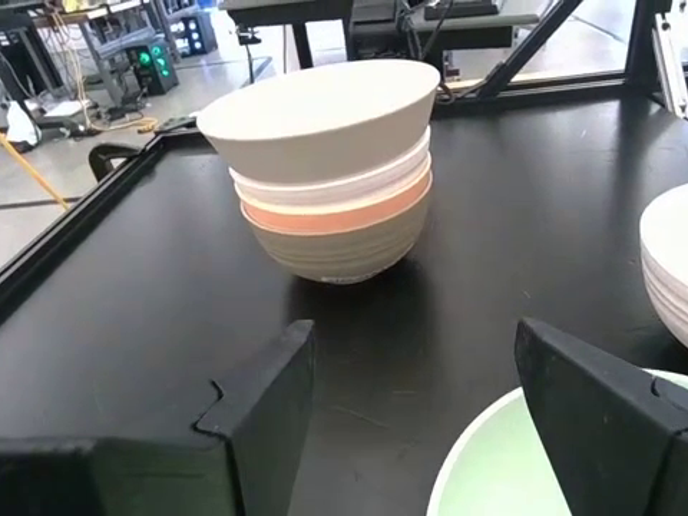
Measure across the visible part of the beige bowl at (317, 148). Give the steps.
Real span ≈ 13.9 cm
Edge pixels: (216, 147), (433, 99)
Apparent span = √((433 - 216)² + (147 - 99)²) = 222 px
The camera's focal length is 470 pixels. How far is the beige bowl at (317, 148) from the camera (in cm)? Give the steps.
Distance = focal length · real span / apparent span = 470 · 13.9 / 222 = 29.4 cm
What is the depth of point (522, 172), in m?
0.515
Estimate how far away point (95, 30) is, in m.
4.719
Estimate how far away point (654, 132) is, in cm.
55.6
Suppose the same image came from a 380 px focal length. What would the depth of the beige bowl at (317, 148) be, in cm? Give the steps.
Distance = focal length · real span / apparent span = 380 · 13.9 / 222 = 23.8 cm
